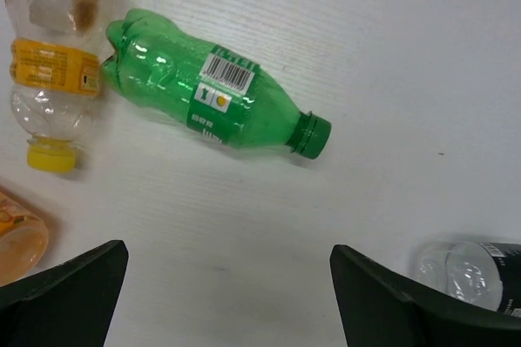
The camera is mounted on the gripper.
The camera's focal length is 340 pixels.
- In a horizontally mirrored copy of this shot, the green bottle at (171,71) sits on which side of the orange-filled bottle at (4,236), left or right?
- Left.
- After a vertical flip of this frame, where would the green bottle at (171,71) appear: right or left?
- Left.
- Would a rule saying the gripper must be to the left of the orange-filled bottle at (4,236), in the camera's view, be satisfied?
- No.
